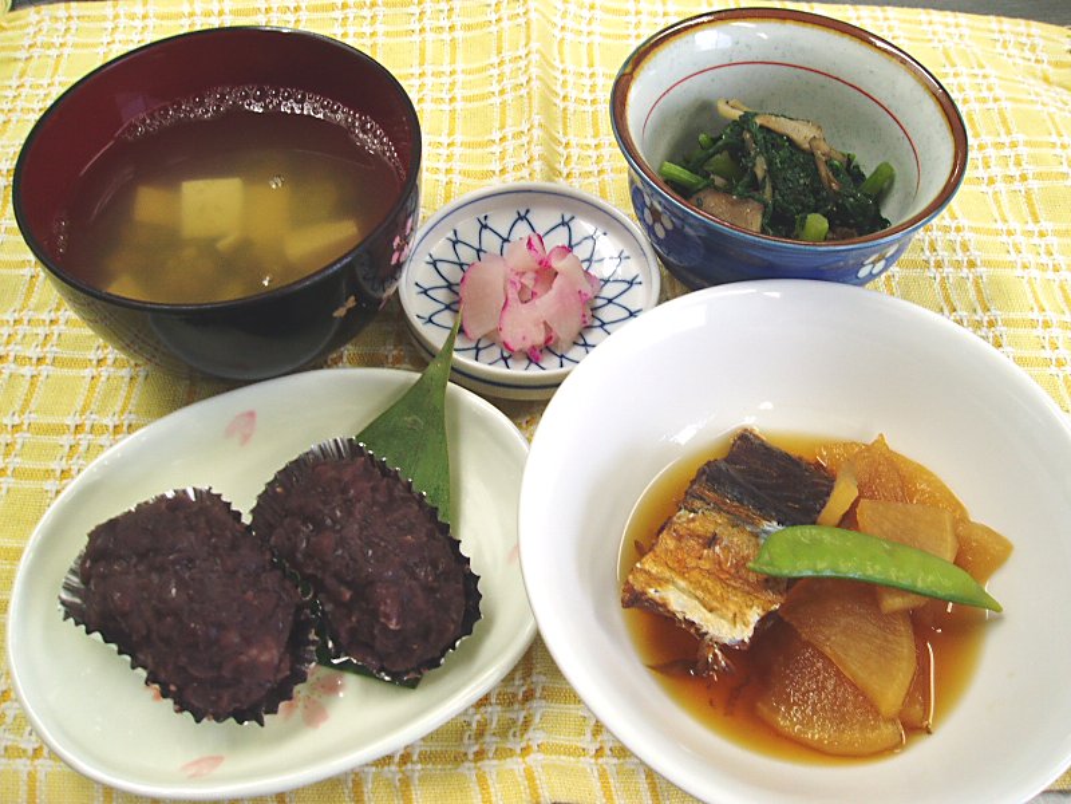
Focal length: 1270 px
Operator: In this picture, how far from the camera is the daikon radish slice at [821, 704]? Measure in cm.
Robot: 35.8 centimetres
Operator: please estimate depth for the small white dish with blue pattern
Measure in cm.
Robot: 47.9 centimetres
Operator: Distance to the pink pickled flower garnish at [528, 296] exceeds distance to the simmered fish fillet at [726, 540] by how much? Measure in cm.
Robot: 7.0 centimetres
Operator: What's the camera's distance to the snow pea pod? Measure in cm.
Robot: 35.6 centimetres
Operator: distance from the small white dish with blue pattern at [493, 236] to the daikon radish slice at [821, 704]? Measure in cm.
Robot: 21.3 centimetres
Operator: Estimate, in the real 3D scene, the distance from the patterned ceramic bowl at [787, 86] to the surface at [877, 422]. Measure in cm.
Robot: 12.8 centimetres
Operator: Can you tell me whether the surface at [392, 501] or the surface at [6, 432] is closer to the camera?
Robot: the surface at [392, 501]
